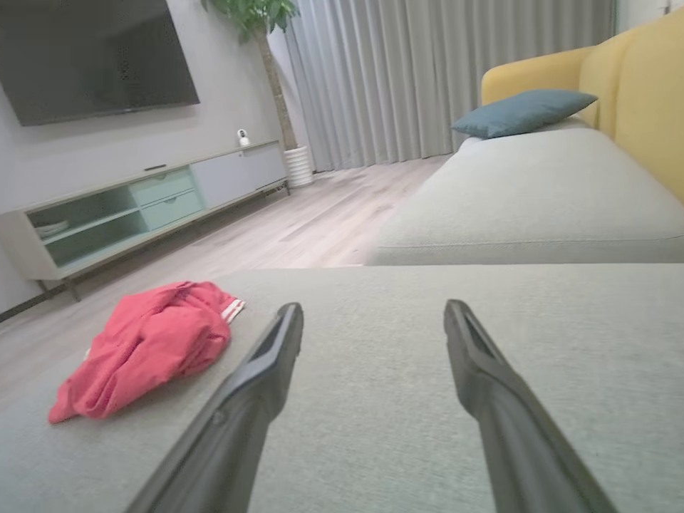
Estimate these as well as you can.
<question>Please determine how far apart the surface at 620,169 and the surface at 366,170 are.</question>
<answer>Approximately 121.7 inches.</answer>
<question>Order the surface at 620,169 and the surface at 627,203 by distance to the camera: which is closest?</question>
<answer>The surface at 627,203.</answer>
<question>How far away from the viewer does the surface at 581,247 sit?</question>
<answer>Approximately 19.7 inches.</answer>
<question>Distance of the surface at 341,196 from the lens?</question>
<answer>Approximately 111.2 inches.</answer>
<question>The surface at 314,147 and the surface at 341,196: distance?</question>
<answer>Approximately 66.7 inches.</answer>
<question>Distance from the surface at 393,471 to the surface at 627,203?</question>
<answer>Approximately 23.6 inches.</answer>
